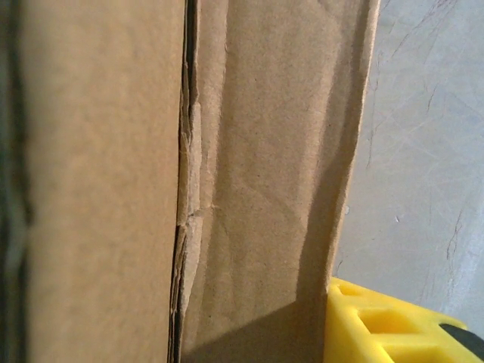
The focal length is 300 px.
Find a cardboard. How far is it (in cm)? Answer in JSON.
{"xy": [277, 68], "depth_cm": 7.5}
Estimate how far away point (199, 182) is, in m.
0.079
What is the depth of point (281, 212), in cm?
7.9
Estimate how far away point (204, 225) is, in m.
0.080
